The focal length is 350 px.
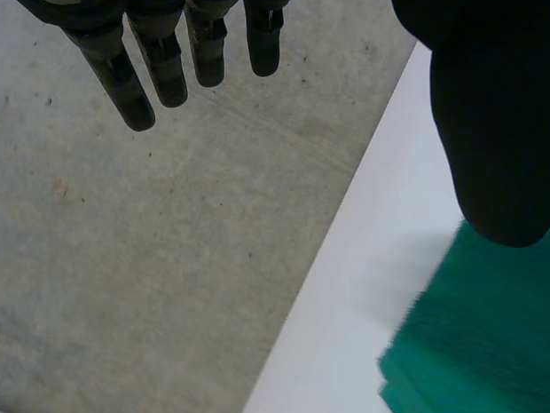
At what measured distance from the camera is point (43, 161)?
1.739ft

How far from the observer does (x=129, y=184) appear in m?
0.55

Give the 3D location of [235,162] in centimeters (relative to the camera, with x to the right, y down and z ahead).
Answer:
(-6.5, -7.2, 57.7)

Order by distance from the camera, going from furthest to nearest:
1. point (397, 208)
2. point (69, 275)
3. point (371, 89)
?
point (371, 89), point (69, 275), point (397, 208)

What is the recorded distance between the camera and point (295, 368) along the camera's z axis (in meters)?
0.44

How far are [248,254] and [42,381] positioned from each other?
363 mm

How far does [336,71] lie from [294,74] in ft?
0.25

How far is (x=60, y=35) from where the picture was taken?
0.54m

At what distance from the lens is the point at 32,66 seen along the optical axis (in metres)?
0.53

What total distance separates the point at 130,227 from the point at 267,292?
24.2 cm

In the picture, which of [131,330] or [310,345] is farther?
[131,330]

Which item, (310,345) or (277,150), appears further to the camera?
(277,150)

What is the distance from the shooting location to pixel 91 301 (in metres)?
0.53

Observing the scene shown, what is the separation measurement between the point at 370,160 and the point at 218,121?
256mm

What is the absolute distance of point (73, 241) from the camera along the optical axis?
532mm

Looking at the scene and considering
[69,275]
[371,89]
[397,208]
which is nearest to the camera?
[397,208]

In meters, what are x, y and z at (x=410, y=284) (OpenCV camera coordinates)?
(0.115, 0.067, 0.296)

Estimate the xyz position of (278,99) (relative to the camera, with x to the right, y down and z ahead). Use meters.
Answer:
(0.005, -0.181, 0.594)

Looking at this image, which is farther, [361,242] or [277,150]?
[277,150]

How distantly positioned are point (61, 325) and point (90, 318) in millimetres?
42

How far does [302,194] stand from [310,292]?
16.6 centimetres

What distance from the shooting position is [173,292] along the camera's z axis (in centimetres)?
55.3

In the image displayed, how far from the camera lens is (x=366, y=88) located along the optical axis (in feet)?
2.04
